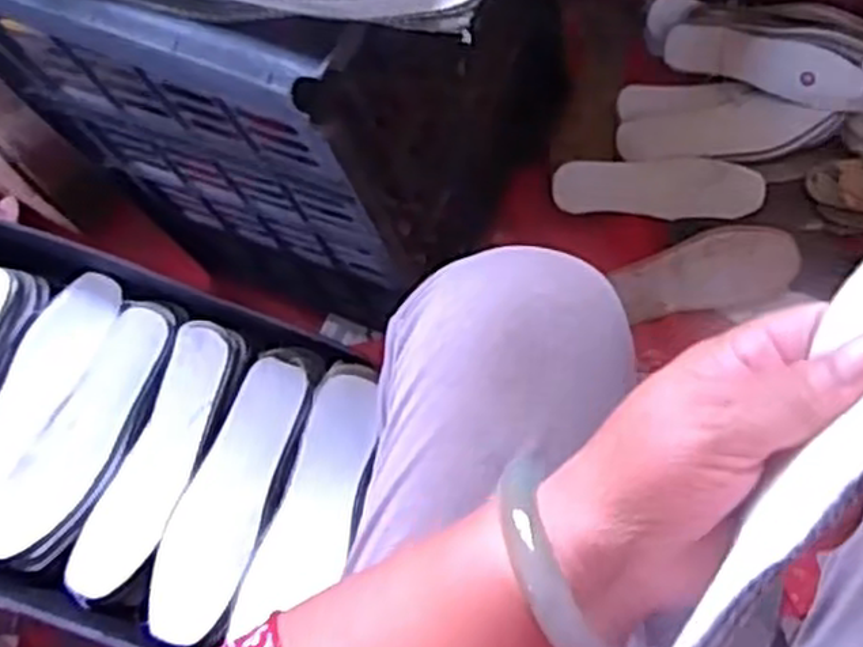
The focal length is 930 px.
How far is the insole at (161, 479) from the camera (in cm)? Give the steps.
Edge pixels: (222, 329), (87, 603)
Real size ≈ 24.5 cm
Apparent size = sqrt((222 - 87)^2 + (603 - 329)^2) = 305 px
Distance = focal length * real size / apparent size = 930 * 24.5 / 305 = 74.7 cm
